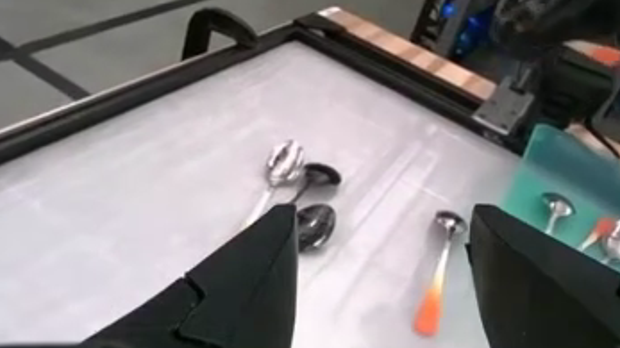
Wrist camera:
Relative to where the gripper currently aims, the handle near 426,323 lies 6.4 centimeters to the right and 24.5 centimeters down.
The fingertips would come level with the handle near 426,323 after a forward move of 28.2 centimeters.
